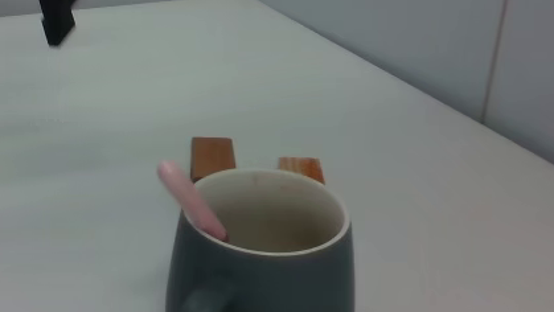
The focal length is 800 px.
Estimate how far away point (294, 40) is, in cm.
87.7
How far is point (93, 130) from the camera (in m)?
0.656
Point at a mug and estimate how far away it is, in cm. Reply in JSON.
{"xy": [261, 303], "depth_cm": 35.1}
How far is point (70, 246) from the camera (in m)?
0.501
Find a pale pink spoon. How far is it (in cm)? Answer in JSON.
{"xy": [201, 217], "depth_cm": 35.8}
